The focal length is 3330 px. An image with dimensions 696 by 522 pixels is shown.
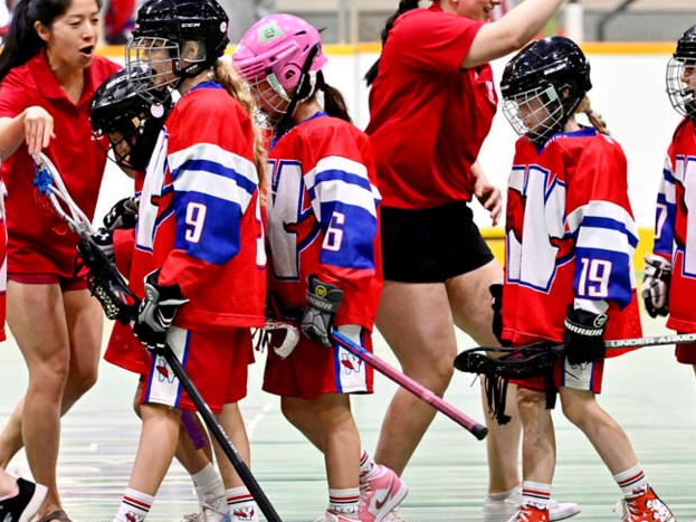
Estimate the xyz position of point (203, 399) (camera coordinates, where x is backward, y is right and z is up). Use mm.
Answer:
(-8016, -347, -333)

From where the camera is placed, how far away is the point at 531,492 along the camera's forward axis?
28.3ft

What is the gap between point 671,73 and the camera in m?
8.98

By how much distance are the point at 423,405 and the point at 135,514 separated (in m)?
1.41

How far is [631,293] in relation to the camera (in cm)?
846

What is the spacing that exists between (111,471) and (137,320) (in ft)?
10.2

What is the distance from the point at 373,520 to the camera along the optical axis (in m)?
8.89

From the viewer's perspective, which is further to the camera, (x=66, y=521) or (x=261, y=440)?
(x=261, y=440)

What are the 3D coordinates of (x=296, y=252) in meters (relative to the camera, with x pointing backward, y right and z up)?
(-8.66, -0.13, 0.02)

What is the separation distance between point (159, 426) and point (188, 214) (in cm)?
55

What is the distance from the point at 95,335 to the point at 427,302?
39.7 inches

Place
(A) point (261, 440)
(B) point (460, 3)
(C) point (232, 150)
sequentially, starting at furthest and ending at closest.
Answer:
1. (A) point (261, 440)
2. (B) point (460, 3)
3. (C) point (232, 150)

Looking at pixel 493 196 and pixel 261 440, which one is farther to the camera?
pixel 261 440

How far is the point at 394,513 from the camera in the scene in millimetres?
9284

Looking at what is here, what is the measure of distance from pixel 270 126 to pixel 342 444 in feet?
2.95

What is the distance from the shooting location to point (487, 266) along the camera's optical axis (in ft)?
31.3

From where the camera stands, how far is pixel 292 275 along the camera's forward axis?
8.70m

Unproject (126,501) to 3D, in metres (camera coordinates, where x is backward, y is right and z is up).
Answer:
(-7.97, -0.53, -0.57)

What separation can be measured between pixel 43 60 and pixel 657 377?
5.74m

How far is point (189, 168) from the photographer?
310 inches

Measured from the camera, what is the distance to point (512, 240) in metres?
8.85

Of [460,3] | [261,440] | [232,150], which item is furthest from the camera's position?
[261,440]

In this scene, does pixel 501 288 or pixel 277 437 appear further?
pixel 277 437
